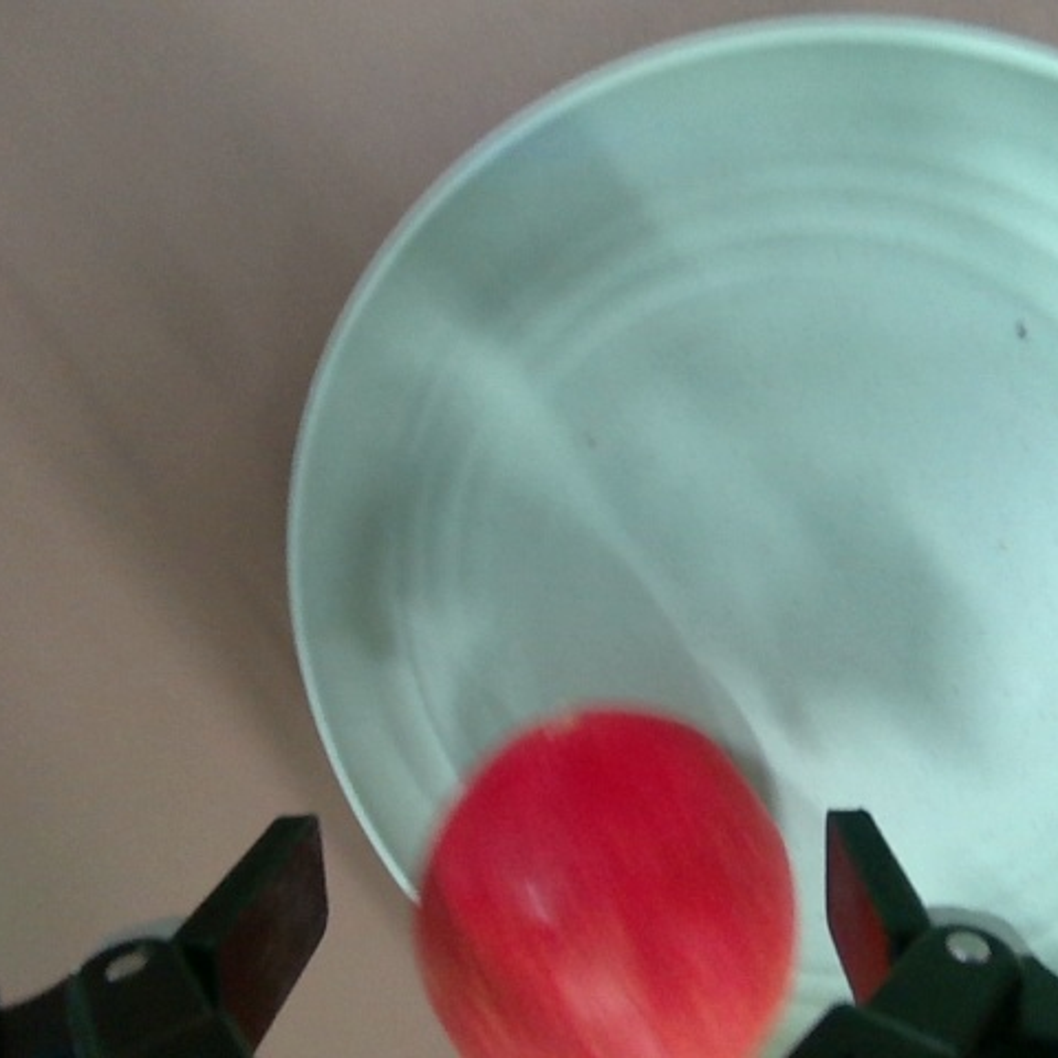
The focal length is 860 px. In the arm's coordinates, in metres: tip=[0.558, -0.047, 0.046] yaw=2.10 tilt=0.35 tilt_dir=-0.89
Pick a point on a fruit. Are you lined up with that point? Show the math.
Fruit: at (609, 915)
Going straight down, the gripper lands at: (574, 843)
Gap right in the image ≈ 0.016 m
Gap up in the image ≈ 0.004 m
Image right, in the arm's axes = (cos(yaw), sin(yaw)) = (cos(2.10), sin(2.10)) = (-0.505, 0.863)
Image up, in the arm's axes = (-sin(yaw), cos(yaw)) = (-0.863, -0.505)
Move = gap right × image right + gap up × image up = 0.016 × (-0.505, 0.863) + 0.004 × (-0.863, -0.505) = (-0.012, 0.012) m
Goal = tip + move = (0.558, -0.047) + (-0.012, 0.012) = (0.546, -0.035) m
Distance to move = √((-0.012)² + 0.012²) = 0.017 m
Lined up (within 0.02 m)? 0.017 < 0.02, so yes
